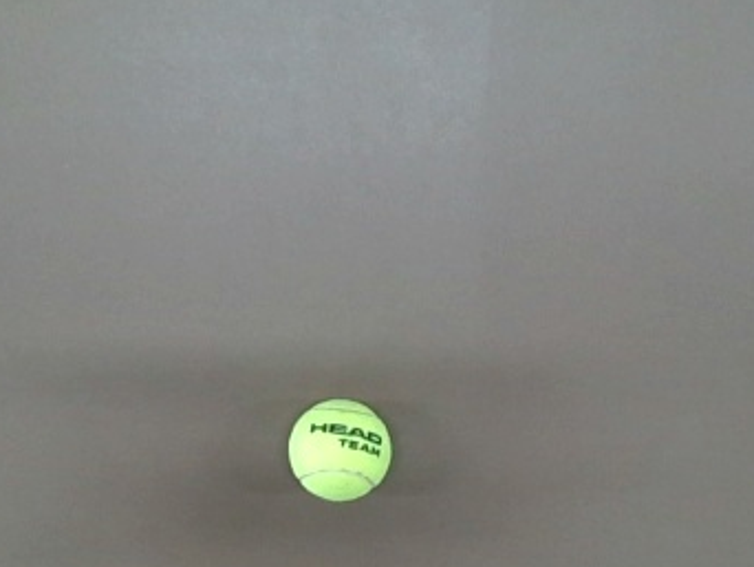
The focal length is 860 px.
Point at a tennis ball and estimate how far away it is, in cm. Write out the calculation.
Pixel: (340, 444)
Edge pixels: (289, 451), (391, 451)
Size in the image = 391 - 289 = 102 px
True size ≈ 6.4 cm
Depth = focal length × true size / size in the image = 860 × 6.4 / 102 = 54.0 cm
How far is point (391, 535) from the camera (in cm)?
60.2
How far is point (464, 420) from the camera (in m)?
0.58
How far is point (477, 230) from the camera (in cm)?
56.0
